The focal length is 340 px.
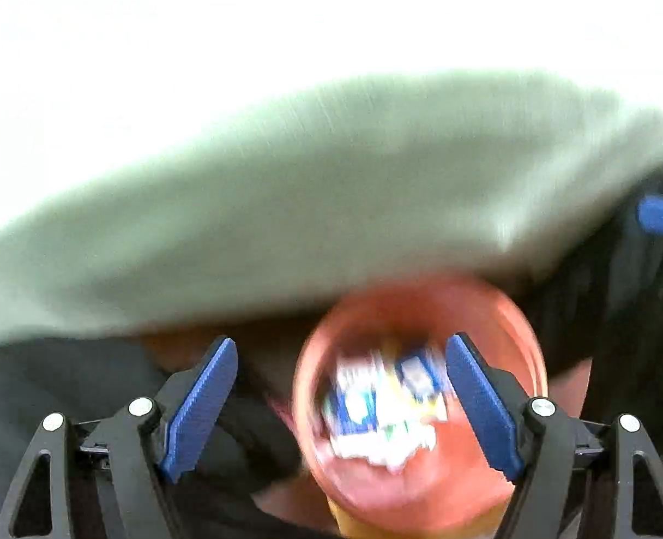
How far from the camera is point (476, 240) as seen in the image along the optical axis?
17.5 centimetres

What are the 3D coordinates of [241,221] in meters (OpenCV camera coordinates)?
(-0.035, -0.018, 0.128)

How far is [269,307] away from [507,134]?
165 mm

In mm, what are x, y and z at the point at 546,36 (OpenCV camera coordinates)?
(82, -89, 86)

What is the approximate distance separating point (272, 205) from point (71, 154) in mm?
78

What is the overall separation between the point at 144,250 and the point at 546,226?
21.3cm

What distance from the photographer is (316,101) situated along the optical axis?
0.090m

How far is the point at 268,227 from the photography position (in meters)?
0.136

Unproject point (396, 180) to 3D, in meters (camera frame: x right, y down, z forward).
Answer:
(0.025, -0.034, 0.125)

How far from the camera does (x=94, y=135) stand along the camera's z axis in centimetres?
8.2

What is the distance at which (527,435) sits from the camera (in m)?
0.068

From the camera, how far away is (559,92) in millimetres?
97

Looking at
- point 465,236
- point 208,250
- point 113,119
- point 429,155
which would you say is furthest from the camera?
point 465,236

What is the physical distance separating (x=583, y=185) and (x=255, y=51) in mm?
175

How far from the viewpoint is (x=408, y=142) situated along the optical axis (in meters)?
0.110

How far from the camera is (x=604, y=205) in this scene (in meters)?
0.169

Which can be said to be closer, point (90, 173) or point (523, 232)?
point (90, 173)

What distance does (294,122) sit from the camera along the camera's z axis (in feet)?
0.310

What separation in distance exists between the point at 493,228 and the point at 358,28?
0.125 metres

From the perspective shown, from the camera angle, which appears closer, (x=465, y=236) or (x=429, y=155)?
(x=429, y=155)

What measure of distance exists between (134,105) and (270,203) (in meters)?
0.062

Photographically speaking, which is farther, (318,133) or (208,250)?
(208,250)

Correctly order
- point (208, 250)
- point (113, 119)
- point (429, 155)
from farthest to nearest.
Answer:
1. point (208, 250)
2. point (429, 155)
3. point (113, 119)
